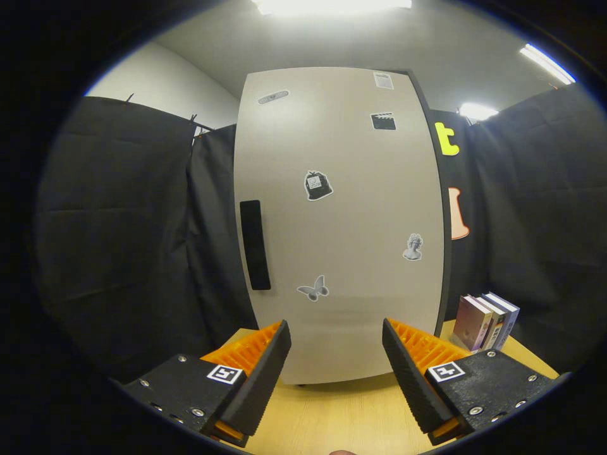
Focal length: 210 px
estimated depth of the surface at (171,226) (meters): 0.95
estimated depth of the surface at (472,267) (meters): 0.82
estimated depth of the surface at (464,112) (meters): 0.86
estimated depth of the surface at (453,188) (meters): 0.87
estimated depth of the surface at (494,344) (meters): 0.30
